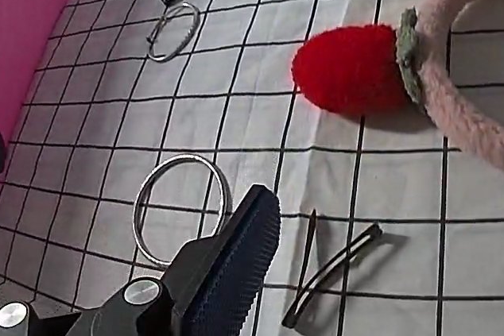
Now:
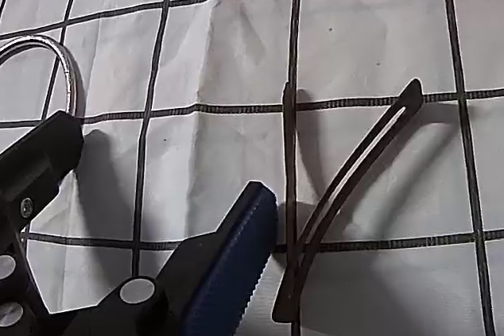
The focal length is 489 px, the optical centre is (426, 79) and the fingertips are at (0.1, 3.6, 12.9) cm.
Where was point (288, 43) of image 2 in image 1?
[351, 182]
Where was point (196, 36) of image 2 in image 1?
[300, 172]
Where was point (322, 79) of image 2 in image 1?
[368, 205]
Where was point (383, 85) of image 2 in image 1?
[401, 212]
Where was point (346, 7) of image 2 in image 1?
[384, 164]
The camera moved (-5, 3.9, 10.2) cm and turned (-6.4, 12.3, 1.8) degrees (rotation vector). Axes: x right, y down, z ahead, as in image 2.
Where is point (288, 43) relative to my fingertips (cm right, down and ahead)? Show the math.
In image 1: (351, 182)
Lens distortion: small
Corrected for the turn = (351, 182) rotated by (6.4, -12.3, -1.8) degrees = (243, 134)
Shift in y = 134 - 43 = 91 px
Pixels from centre = 134 - 79 = 55 px
Depth = (focal length · move down - pixels from centre · move ahead) / shift = (489 · 3.9 - 55 · 10.2) / 91 = (1907.1 - 561) / 91 = 1346.1 / 91 = 14.8 cm
Right of the camera = (x - centre x) · depth / focal length = (288 - 426) · 14.8 / 489 = -4.2 cm
Down from the camera = (y - centre y) · depth / focal length = (43 - 79) · 14.8 / 489 = -1.1 cm
Offset = (right, down, depth) - fingertips = (-4.2, -1.1, 14.8) - (0.1, 3.6, 12.9) = (-4.3, -4.7, 1.9) cm
Between the fingers? no
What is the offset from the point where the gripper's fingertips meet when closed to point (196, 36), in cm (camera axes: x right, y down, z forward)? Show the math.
In image 1: (300, 172)
Lens distortion: too large to triangulate
Depth by eye ≈ 13.8 cm
Right of the camera ≈ -7.0 cm
Down from the camera ≈ -1.3 cm
Offset = (right, down, depth) - fingertips = (-7.0, -1.3, 13.8) - (0.1, 3.6, 12.9) = (-7.1, -4.9, 0.9) cm
Between the fingers? no
